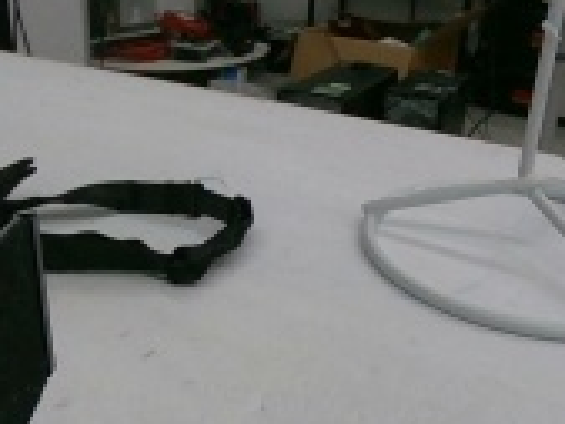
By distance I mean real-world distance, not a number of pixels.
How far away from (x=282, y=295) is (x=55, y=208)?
126 millimetres

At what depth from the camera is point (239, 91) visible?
284.7cm

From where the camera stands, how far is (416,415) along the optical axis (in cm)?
20.6

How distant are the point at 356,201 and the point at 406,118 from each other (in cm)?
150.4

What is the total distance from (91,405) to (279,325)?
70mm

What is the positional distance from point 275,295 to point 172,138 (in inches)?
7.37

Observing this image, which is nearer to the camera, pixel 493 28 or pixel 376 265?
pixel 376 265

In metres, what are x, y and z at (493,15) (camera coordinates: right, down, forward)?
(0.794, -0.745, 2.765)

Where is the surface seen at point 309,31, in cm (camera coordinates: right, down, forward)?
(10.1, -68.9, 278.7)

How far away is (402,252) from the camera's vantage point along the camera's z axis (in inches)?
11.85

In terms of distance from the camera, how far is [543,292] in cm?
27.5

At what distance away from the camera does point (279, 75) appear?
3356mm

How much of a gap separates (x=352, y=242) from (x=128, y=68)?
276.0cm

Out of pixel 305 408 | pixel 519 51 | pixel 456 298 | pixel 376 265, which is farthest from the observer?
pixel 519 51

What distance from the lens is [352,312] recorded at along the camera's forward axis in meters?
0.257

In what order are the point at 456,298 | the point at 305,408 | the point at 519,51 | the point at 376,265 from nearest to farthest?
1. the point at 305,408
2. the point at 456,298
3. the point at 376,265
4. the point at 519,51

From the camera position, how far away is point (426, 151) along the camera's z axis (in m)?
0.419

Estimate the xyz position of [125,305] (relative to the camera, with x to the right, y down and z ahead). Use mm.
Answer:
(-55, 33, 255)

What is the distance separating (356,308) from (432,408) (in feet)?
0.185

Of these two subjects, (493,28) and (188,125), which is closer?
(188,125)

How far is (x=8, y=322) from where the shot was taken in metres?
0.084

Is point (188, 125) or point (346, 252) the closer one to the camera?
point (346, 252)

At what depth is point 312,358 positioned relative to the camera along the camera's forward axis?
230 millimetres
